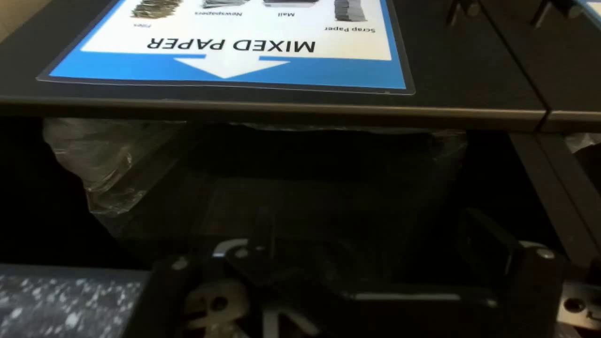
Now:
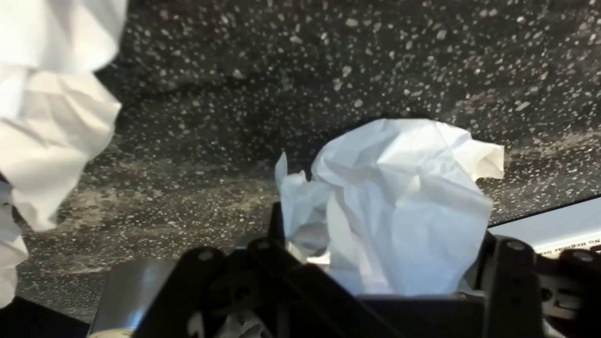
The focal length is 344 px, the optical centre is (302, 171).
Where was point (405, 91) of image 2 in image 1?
out of view
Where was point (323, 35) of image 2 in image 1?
out of view
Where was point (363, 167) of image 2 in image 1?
out of view
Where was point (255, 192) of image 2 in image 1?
out of view
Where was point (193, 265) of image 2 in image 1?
on the gripper
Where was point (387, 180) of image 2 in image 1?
out of view
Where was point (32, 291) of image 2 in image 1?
out of view
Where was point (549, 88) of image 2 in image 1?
out of view
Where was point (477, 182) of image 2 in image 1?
out of view
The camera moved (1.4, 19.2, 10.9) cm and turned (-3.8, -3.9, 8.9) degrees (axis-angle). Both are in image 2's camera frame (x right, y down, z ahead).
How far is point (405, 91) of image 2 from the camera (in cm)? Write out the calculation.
In image 1: out of view, so can't triangulate
Estimated depth ≈ 13.5 cm
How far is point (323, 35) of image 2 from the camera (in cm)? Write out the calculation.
In image 1: out of view, so can't triangulate
Estimated depth ≈ 11.5 cm
